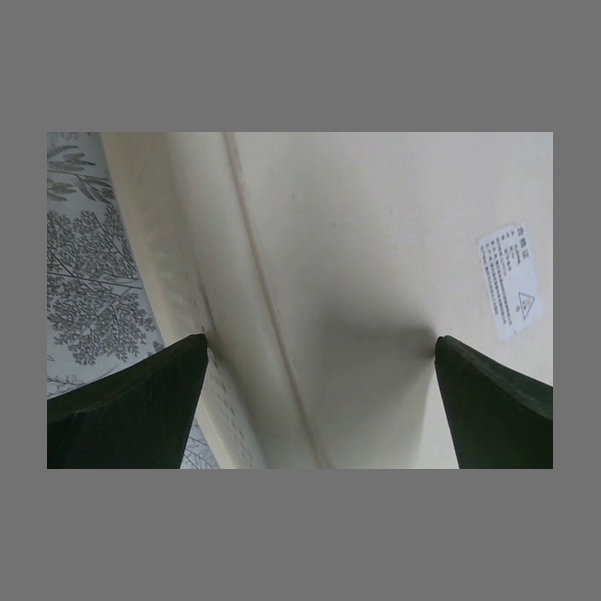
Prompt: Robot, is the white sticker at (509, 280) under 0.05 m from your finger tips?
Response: No

